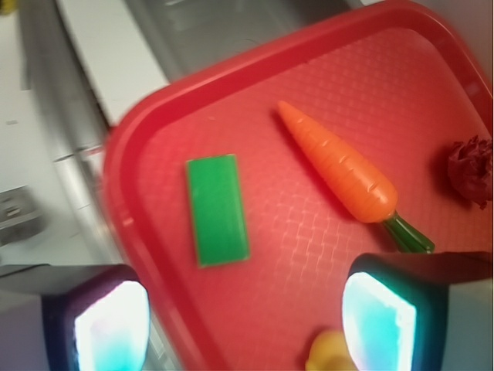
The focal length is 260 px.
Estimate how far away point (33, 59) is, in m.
0.173
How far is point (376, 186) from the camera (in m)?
0.145
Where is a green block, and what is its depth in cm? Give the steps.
Location: (218, 219)
Edges: (209, 158), (224, 263)
Size in the image = sqrt((224 - 209)**2 + (263 - 158)**2) = 106 px
True size ~ 6.1 cm
Depth = focal length * true size / size in the image = 260 * 6.1 / 106 = 15.0 cm
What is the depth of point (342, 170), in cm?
15.0
